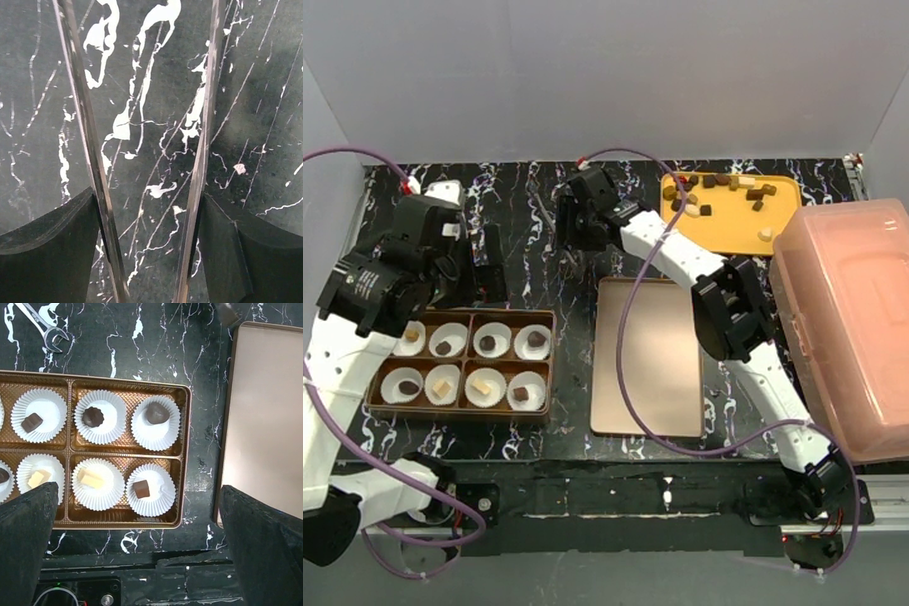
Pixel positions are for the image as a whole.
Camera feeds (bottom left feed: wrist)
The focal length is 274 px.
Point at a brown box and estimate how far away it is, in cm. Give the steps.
Position in the image: (68, 449)
Edge pixels: (56, 528), (62, 374)
Size in the image = √((62 - 56)² + (528 - 374)²) = 154 px
Actual size ≈ 20.3 cm
Depth = focal length · actual size / size in the image = 274 · 20.3 / 154 = 36.1 cm
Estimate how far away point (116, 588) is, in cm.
44.4
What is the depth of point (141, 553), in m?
0.445
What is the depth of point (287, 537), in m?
0.080
